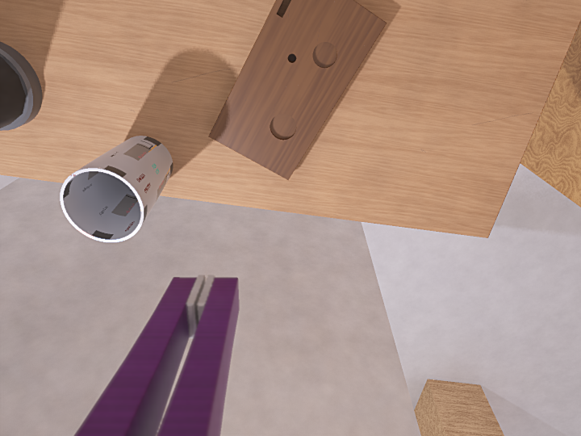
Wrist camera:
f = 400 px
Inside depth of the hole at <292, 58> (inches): 0.5
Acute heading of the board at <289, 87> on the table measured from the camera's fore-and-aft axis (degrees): 28
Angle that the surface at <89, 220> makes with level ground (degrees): 88
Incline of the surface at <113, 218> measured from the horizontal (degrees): 87
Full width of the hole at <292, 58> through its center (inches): 0.3
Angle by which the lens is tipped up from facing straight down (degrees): 28
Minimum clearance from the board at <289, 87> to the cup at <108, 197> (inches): 2.2
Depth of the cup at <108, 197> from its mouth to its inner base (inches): 4.4
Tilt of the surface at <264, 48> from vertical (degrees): 90
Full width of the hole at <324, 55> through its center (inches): 0.9
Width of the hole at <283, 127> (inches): 1.1
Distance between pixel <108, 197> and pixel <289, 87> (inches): 8.8
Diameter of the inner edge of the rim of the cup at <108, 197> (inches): 2.7
